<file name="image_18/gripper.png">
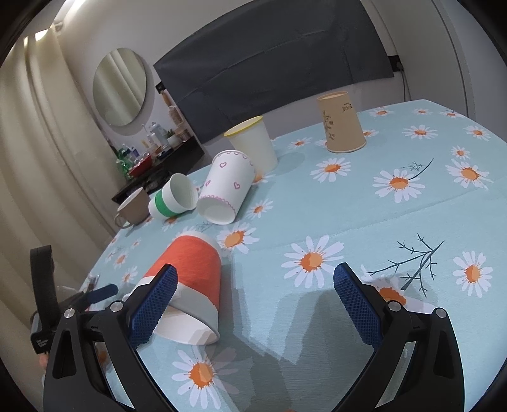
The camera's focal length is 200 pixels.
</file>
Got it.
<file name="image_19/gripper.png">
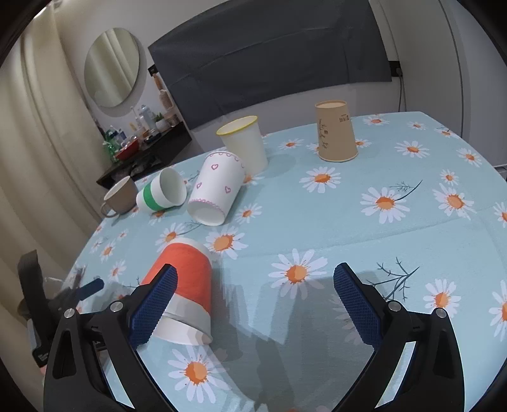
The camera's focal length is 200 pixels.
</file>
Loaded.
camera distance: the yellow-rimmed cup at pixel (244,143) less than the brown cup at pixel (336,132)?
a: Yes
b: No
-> b
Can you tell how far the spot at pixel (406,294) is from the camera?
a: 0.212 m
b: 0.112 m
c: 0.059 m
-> b
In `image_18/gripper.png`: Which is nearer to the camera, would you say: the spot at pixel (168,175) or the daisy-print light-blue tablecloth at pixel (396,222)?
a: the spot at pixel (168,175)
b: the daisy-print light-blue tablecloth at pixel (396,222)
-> b
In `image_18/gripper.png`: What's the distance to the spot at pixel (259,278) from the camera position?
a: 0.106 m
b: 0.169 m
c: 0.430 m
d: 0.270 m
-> b
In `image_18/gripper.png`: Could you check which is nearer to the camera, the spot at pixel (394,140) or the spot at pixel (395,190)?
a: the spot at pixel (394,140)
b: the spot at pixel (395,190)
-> b
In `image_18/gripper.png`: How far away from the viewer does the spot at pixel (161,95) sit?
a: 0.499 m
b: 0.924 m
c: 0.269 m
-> b
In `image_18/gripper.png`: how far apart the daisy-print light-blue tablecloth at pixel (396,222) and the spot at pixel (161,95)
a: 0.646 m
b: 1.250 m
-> b
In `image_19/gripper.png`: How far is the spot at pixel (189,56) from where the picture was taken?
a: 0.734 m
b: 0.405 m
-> a
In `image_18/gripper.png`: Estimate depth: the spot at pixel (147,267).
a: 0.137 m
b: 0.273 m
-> b
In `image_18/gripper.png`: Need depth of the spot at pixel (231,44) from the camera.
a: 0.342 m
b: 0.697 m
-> b
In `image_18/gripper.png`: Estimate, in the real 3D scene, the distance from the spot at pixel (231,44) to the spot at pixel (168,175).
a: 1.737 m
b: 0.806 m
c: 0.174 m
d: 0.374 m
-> b
